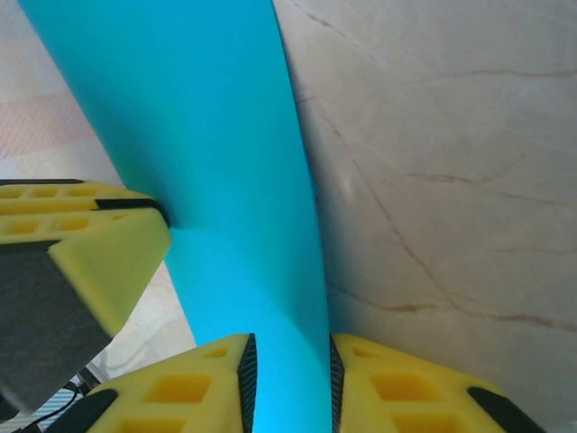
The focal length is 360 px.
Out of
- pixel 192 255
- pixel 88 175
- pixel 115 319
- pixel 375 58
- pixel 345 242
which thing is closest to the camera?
pixel 375 58

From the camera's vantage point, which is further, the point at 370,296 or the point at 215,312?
the point at 215,312

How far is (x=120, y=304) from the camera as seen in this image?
108mm

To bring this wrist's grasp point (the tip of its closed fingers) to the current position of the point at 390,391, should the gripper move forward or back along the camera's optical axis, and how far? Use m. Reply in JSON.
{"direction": "back", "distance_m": 0.022}

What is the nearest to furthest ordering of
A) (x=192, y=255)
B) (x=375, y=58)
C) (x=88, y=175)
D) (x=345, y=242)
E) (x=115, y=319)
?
(x=375, y=58) < (x=345, y=242) < (x=115, y=319) < (x=192, y=255) < (x=88, y=175)

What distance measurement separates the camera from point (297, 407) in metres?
0.125

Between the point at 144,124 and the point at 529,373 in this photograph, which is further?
the point at 144,124

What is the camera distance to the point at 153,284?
0.584ft

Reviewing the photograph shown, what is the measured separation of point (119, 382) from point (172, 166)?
0.069 metres

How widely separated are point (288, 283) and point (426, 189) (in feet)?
0.165

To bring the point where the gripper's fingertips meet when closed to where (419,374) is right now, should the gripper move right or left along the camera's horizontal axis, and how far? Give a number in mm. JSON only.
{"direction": "right", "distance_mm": 25}

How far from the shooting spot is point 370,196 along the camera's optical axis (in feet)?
0.238

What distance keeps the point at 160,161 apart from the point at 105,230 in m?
0.029

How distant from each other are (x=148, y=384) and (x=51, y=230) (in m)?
0.062

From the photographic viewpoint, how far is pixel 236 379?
69mm

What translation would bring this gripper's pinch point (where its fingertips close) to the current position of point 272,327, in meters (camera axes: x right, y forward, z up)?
(-0.005, 0.023, -0.001)

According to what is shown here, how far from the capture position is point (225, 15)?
75mm

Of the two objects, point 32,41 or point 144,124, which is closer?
point 144,124

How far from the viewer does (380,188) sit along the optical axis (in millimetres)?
70

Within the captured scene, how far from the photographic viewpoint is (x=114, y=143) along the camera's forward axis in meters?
0.137

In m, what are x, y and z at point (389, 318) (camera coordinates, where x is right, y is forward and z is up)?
(0.025, 0.083, -0.024)

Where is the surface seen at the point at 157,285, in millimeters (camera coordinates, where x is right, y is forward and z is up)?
(-63, 175, -33)

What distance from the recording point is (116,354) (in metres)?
0.313

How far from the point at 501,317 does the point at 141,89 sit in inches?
4.36

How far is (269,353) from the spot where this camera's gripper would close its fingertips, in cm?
3.4

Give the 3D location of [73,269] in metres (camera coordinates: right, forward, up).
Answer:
(-0.057, 0.095, -0.014)

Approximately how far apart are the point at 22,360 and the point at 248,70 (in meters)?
0.099
